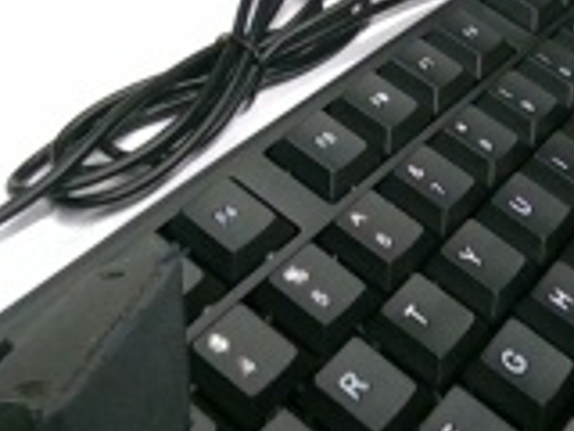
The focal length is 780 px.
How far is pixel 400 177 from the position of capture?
16.1 cm

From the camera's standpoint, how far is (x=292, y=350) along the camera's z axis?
0.436 feet

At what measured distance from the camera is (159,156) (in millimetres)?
177

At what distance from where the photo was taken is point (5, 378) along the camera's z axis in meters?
0.067

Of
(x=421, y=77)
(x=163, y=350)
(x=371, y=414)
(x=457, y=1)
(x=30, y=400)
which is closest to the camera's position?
(x=30, y=400)

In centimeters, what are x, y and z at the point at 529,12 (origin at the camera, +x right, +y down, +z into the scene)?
(6.5, -5.4, 20.5)

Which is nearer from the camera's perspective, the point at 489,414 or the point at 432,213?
the point at 489,414

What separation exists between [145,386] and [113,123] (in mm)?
107

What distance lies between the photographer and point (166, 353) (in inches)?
3.36

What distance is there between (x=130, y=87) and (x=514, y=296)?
10.5 centimetres

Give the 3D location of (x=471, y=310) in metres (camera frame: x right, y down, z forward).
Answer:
(0.036, 0.018, 0.146)

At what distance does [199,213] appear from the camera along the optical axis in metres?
0.149

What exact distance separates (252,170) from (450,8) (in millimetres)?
80

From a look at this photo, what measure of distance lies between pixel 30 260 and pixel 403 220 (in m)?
0.077

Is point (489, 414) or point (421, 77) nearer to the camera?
point (489, 414)

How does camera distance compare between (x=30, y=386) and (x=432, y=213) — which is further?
(x=432, y=213)

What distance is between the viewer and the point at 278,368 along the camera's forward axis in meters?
0.130

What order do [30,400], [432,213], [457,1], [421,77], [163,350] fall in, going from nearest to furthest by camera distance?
[30,400] → [163,350] → [432,213] → [421,77] → [457,1]

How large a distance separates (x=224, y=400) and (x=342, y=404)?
0.020m

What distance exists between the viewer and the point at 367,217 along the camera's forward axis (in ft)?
0.502

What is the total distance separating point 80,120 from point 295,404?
9.1 centimetres

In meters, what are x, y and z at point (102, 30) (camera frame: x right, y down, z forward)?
(-0.048, -0.049, 0.216)

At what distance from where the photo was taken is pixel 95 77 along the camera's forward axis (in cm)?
20.4
